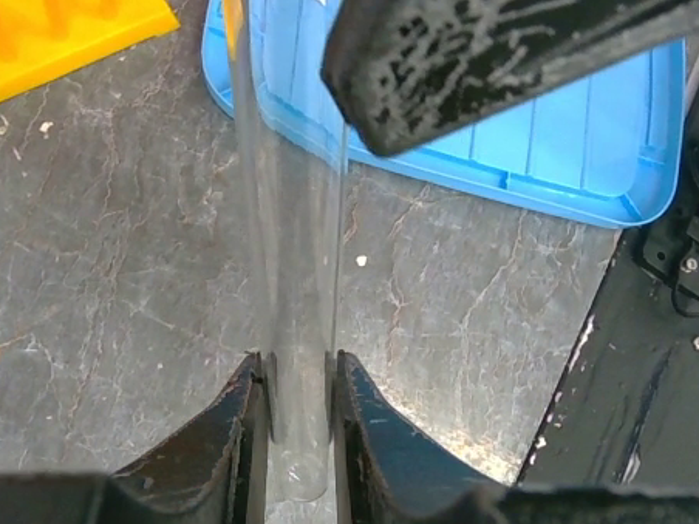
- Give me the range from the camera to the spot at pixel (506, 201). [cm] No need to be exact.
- 41 cm.
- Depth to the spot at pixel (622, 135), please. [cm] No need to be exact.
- 45 cm.
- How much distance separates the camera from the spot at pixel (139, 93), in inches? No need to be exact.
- 14 in.
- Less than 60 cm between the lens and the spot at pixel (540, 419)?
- Yes.
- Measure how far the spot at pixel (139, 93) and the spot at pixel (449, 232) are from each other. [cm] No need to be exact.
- 21 cm.
